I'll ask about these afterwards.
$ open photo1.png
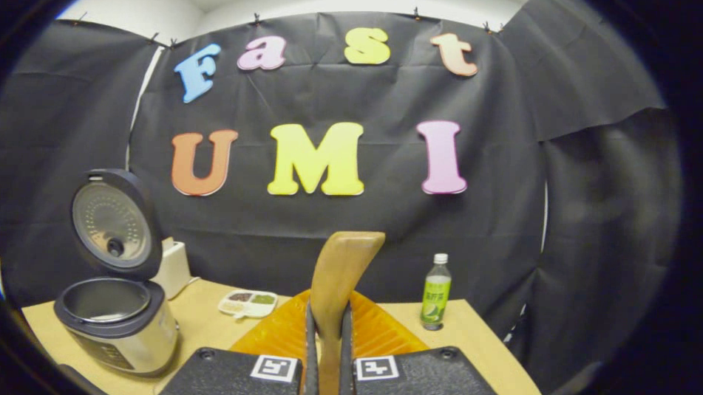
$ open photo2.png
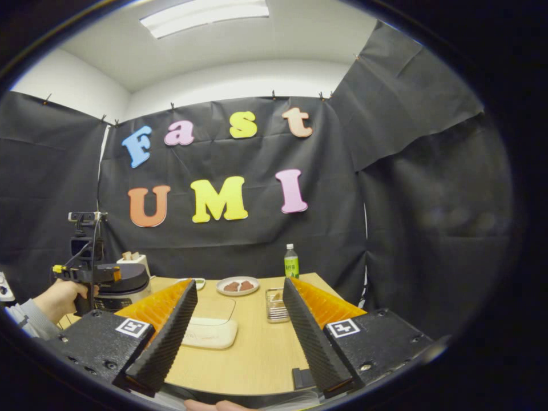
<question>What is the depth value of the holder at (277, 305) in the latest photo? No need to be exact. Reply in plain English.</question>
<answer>It's roughly 47 cm from the lens.</answer>
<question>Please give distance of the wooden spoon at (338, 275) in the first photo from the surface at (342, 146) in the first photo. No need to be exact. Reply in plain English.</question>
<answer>I'd say 80 cm.</answer>
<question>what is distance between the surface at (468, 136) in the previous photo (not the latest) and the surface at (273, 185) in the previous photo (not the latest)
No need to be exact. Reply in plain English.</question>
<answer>approx 78 cm</answer>
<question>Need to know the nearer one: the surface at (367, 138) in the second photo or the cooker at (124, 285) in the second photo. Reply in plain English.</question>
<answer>The cooker at (124, 285) in the second photo sits closer.</answer>
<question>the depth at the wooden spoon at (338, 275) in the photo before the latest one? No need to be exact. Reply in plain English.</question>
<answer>That's 11 cm.</answer>
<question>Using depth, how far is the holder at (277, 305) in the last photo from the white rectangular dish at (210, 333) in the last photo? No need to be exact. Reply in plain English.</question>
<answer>Close to 22 cm.</answer>
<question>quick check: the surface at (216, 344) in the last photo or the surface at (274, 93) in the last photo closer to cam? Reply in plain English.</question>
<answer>It looks like the surface at (216, 344) in the last photo is nearer.</answer>
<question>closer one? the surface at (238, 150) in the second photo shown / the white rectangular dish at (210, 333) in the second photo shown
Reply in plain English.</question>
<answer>Should be the white rectangular dish at (210, 333) in the second photo shown.</answer>
